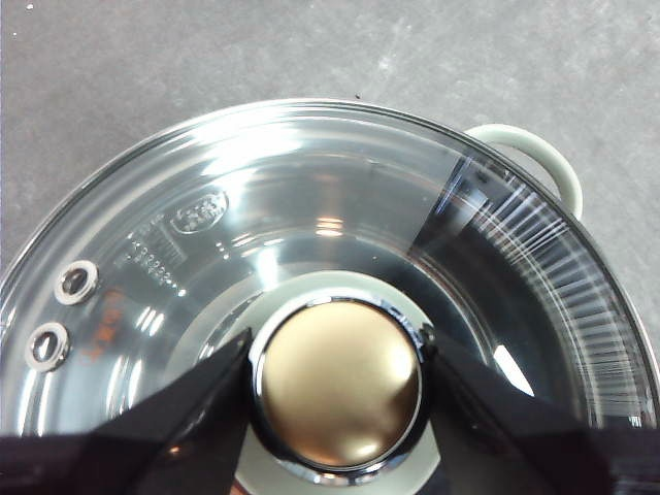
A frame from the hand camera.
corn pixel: not in view
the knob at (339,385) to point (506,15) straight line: 41.4 centimetres
